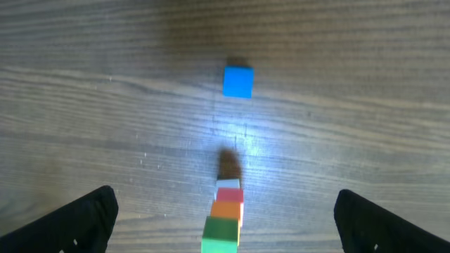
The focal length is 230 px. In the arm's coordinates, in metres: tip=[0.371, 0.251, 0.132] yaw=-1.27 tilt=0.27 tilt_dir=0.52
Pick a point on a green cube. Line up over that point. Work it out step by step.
Green cube: at (221, 232)
Spot straight below the gripper: (234, 125)
Offset right in the image ≈ -0.004 m
Offset up in the image ≈ -0.061 m
Image right, in the arm's axes = (cos(yaw), sin(yaw)) = (cos(-1.27), sin(-1.27)) = (0.296, -0.955)
Image up, in the arm's axes = (-sin(yaw), cos(yaw)) = (0.955, 0.296)
Move = offset right × image right + offset up × image up = -0.004 × (0.296, -0.955) + (-0.061) × (0.955, 0.296) = (-0.059, -0.014) m
New position = tip + move = (0.371, 0.251) + (-0.059, -0.014) = (0.312, 0.237) m
Length of the move = √((-0.059)² + (-0.014)²) = 0.061 m
Lined up already (within 0.02 m)? 0.061 ≥ 0.02, so no
